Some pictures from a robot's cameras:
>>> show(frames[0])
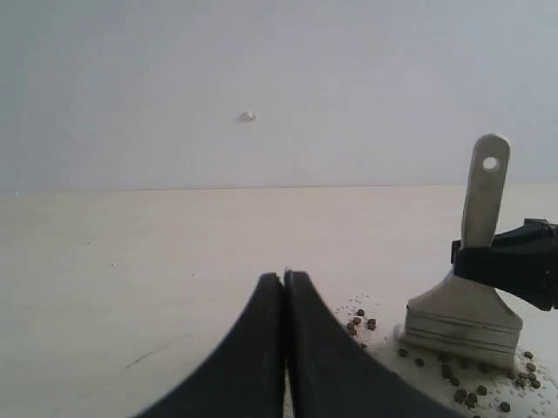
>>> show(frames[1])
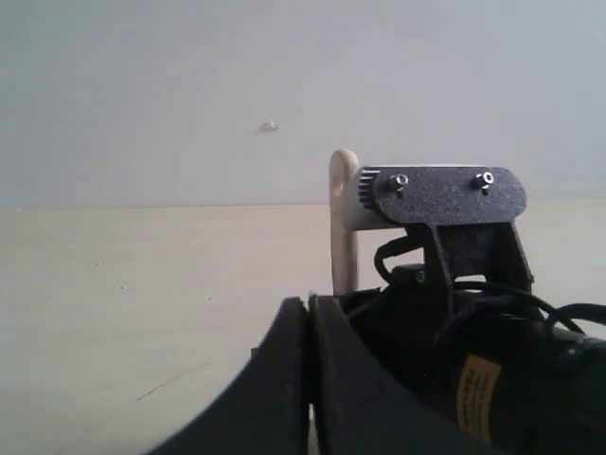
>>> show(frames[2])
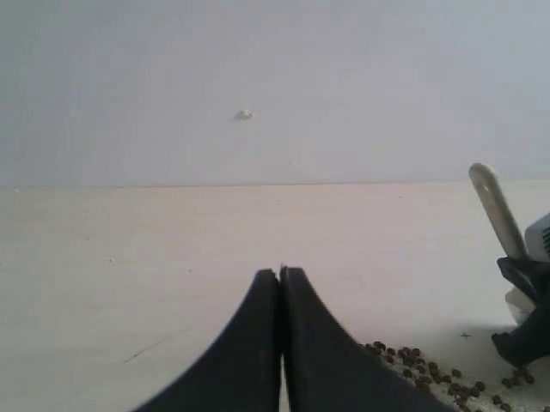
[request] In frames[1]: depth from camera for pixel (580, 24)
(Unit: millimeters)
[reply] 702 mm
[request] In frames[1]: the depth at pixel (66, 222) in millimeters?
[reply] 614 mm
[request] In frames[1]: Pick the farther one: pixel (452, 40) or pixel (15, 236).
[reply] pixel (452, 40)
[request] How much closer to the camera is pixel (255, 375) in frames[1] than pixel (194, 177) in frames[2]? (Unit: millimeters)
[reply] 620 mm
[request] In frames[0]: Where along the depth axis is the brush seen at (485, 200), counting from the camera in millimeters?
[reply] 303 mm
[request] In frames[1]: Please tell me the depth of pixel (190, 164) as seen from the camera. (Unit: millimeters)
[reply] 670 mm
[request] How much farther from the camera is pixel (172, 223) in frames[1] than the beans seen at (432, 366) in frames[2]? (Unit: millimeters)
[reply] 253 mm
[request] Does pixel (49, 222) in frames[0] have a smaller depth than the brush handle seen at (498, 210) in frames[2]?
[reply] no
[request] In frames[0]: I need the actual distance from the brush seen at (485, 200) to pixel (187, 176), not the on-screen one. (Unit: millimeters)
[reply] 487 mm
